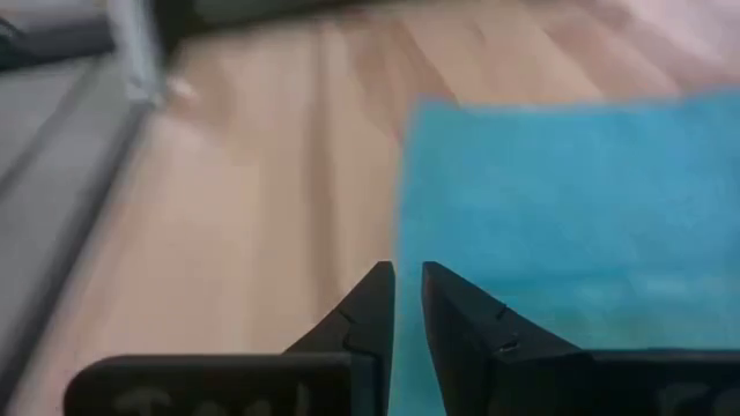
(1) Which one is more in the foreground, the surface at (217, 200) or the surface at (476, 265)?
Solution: surface at (476, 265)
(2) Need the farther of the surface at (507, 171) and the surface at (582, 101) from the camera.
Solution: surface at (582, 101)
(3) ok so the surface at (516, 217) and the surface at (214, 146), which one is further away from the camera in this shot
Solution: surface at (214, 146)
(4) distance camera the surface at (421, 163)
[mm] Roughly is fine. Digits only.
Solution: 224
